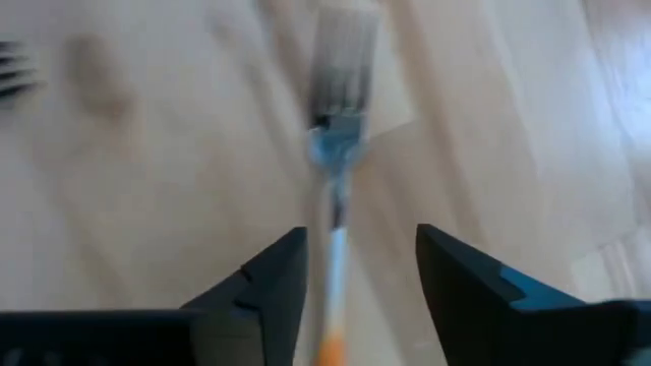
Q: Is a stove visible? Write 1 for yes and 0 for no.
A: 0
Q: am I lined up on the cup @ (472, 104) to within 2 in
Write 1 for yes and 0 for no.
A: I can't see the cup here.
